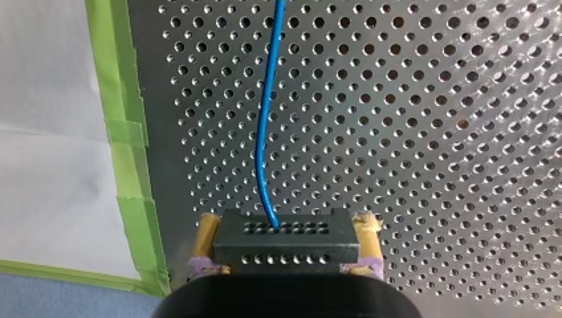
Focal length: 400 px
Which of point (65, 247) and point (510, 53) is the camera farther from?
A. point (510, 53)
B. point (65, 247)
B
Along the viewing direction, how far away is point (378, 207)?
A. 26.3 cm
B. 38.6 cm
B
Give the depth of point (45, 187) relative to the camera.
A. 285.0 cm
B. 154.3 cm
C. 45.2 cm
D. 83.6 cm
C
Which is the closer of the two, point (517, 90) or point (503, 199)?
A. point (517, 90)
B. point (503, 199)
A
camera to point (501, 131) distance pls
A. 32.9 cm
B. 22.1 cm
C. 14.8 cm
A
